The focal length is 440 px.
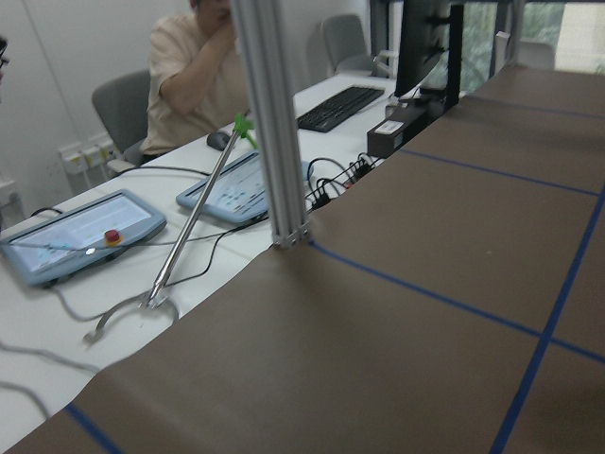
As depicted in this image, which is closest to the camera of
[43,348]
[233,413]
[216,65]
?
[233,413]

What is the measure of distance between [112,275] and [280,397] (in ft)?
1.503

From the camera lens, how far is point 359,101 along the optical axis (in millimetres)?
1447

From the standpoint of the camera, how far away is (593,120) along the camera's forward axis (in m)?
0.993

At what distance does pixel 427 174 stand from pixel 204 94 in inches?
32.57

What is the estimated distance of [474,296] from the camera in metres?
0.585

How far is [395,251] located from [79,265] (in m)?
0.579

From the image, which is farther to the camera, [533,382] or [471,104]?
[471,104]

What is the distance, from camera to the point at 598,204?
732 mm

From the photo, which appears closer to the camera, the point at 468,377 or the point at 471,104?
the point at 468,377

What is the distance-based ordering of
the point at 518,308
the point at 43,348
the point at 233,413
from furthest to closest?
the point at 43,348 → the point at 518,308 → the point at 233,413

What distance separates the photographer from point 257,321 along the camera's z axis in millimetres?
572

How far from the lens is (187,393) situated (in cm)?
49.2

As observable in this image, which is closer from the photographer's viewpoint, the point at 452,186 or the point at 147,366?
the point at 147,366

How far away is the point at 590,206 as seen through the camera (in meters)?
0.729

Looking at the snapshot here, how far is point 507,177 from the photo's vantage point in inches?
32.32

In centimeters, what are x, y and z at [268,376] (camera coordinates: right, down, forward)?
(-3.9, 17.0, 50.4)

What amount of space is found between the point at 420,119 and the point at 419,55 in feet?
0.538

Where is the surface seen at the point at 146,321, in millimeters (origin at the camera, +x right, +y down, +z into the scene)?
(-247, 147, 697)

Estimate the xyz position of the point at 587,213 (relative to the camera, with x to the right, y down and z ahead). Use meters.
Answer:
(0.466, -0.025, 0.715)

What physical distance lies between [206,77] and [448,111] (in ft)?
2.389

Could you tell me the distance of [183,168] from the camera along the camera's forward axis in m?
1.163

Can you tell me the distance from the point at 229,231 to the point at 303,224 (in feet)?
0.756
